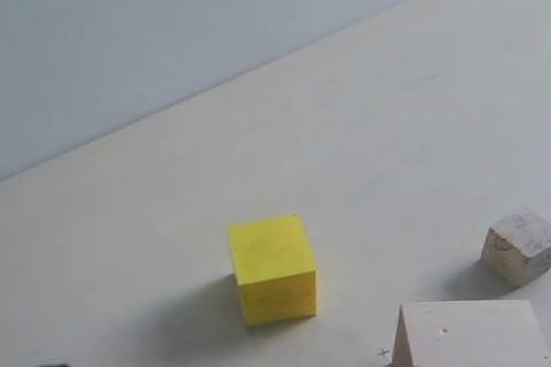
### Slicing the image top to bottom at a point between the smallest cube at (523, 244) and the yellow cube at (272, 255), would the yellow cube at (272, 255) be in the right or left half?
Left

### Suppose a hand passes sideways just in front of the lens, blocking the yellow cube at (272, 255) earlier than the large block at (475, 357). From which side, right or left, did it enter?
Left

